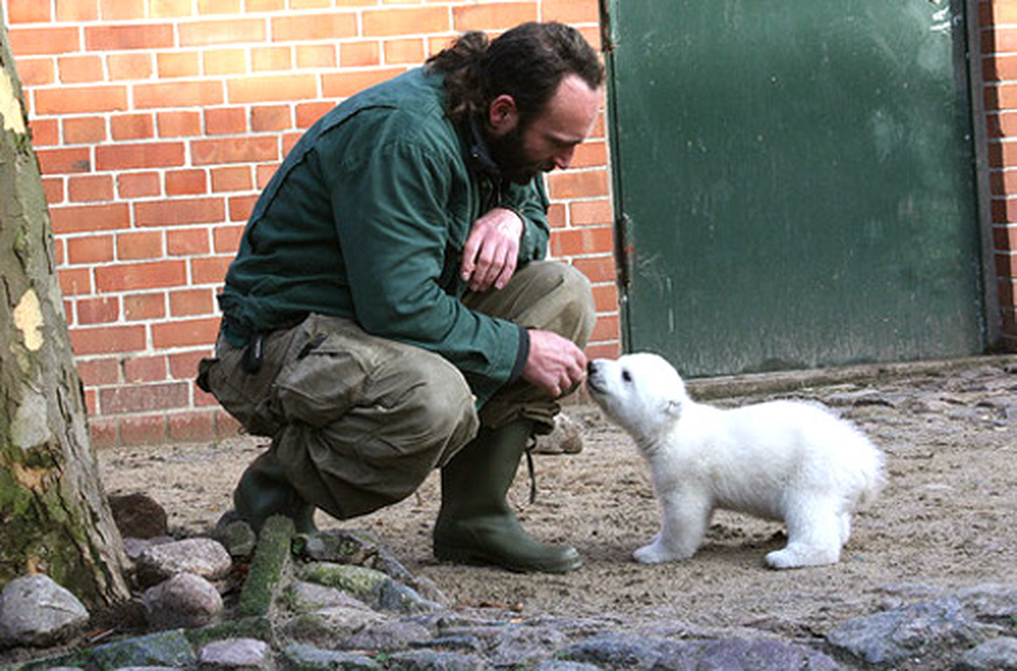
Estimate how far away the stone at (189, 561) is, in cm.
703.9
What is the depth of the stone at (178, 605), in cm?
639.5
